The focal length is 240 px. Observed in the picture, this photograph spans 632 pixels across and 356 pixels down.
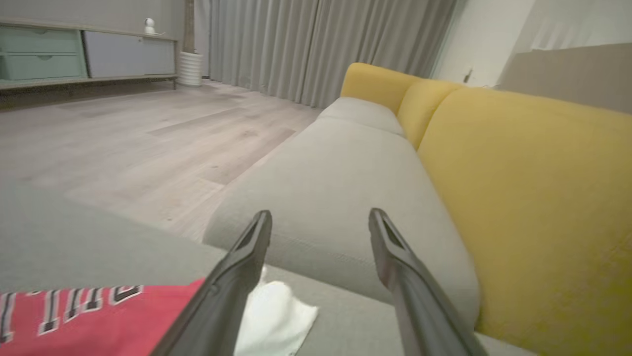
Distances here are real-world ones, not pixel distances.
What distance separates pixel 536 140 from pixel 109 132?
75.98 inches

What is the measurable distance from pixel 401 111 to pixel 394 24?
58.50 inches

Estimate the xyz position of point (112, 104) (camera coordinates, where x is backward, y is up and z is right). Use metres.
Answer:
(-1.814, 0.722, -1.563)

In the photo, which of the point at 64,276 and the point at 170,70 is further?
the point at 170,70

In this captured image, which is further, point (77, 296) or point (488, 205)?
point (488, 205)

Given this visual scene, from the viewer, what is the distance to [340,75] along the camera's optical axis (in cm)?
320.8

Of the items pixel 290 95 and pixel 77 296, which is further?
pixel 290 95

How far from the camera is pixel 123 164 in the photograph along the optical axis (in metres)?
1.146

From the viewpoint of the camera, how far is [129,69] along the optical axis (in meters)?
1.987

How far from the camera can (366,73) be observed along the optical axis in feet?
7.735

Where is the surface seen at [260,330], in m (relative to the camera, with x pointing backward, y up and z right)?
(-0.234, -0.127, -0.054)

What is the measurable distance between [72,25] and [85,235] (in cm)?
211.0

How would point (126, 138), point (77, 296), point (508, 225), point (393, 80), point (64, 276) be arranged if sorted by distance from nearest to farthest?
point (77, 296)
point (64, 276)
point (508, 225)
point (126, 138)
point (393, 80)

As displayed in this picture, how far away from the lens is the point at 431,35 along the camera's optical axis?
281.9 centimetres

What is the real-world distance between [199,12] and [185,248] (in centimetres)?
395.1

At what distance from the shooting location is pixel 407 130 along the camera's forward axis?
1.587m

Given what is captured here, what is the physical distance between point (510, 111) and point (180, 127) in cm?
182.9

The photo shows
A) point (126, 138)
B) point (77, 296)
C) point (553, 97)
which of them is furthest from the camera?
point (126, 138)

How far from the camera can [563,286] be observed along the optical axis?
1.139 ft

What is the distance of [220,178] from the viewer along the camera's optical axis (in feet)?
4.026

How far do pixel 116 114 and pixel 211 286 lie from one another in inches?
85.30

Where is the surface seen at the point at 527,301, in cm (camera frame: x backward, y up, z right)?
(-39.2, -17.3, 35.1)

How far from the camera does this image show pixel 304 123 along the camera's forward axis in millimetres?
2536
